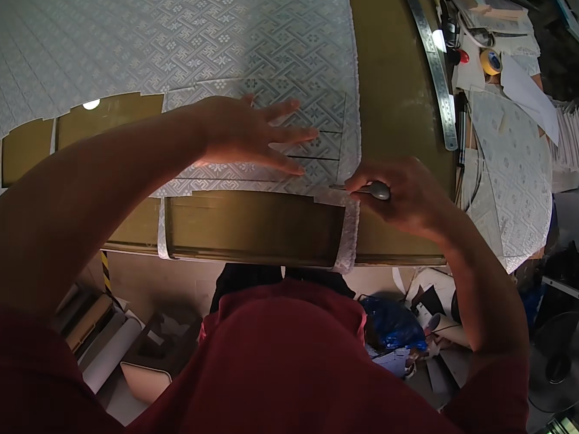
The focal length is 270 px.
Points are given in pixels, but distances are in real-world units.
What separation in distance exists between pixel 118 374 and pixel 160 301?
530 mm

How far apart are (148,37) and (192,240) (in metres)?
0.369

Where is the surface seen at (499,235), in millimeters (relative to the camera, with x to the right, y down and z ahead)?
(412, 32, 394)

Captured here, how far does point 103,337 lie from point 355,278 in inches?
59.00

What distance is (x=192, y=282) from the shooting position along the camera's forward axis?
4.585ft

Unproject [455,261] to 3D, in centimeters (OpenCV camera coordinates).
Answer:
(18.9, 4.9, 25.6)

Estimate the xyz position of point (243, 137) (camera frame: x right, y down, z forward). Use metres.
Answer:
(-0.050, -0.088, 0.281)

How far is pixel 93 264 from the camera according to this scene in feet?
4.405

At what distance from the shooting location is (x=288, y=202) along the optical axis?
0.379 metres

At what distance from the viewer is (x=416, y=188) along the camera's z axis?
0.243 m

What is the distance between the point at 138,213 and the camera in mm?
378

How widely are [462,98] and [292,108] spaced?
1.051 ft

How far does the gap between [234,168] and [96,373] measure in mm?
1380

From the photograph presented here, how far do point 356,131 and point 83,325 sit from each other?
1.644 metres

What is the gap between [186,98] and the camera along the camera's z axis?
35.4 cm

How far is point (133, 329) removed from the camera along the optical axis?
1301 millimetres

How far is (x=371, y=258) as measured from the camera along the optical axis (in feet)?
1.290

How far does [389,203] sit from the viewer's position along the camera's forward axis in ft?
0.887
